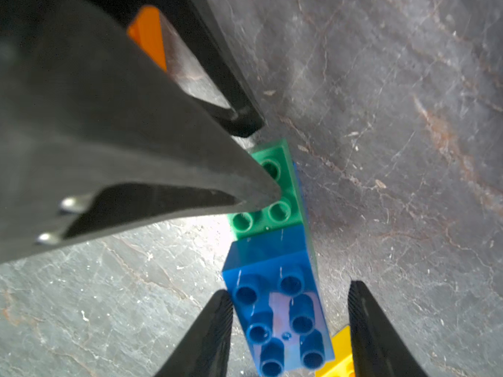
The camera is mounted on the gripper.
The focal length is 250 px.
| TCP correction for the dark blue brick located at 278,321 | left: 0.3 cm, then down: 0.1 cm |
